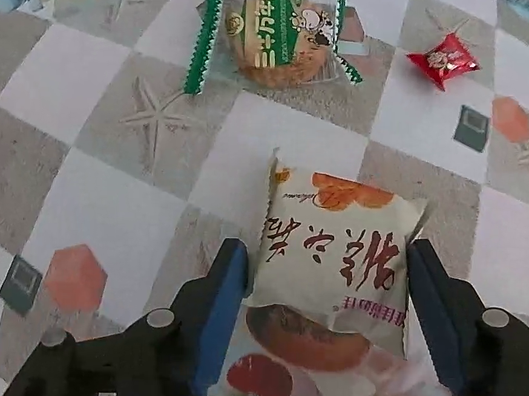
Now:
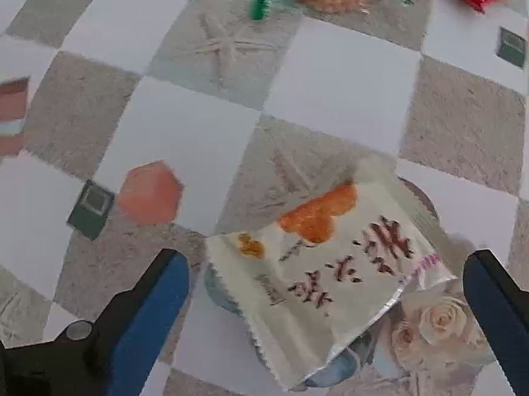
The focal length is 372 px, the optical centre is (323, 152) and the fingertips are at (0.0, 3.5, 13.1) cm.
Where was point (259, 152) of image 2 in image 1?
[184, 246]
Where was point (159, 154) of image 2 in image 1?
[84, 237]
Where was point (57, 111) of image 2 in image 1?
out of view
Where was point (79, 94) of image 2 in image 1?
[10, 158]
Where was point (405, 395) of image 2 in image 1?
out of view
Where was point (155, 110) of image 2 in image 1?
[81, 189]
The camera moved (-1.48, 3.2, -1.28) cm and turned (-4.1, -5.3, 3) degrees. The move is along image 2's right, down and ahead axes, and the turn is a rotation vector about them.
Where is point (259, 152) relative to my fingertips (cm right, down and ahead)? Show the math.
Same point in image 1: (184, 246)
Lens distortion: too large to triangulate
Estimated depth ≈ 16.6 cm
Right of the camera = (x - centre x) * depth / focal length = (259 - 323) * 16.6 / 372 = -2.9 cm
Down from the camera = (y - centre y) * depth / focal length = (152 - 152) * 16.6 / 372 = 0.0 cm
From the fingertips = (right, down, depth) - fingertips = (-2.9, 0.0, 16.6) - (0.0, 3.5, 13.1) = (-2.9, -3.5, 3.5) cm
Between the fingers? no
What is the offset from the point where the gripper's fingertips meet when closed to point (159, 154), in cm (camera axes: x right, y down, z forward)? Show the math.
Same point in image 1: (84, 237)
Lens distortion: too large to triangulate
Estimated depth ≈ 16.1 cm
Right of the camera ≈ -7.6 cm
Down from the camera ≈ 0.1 cm
From the fingertips = (right, down, depth) - fingertips = (-7.6, 0.1, 16.1) - (0.0, 3.5, 13.1) = (-7.6, -3.4, 3.0) cm
Between the fingers? no
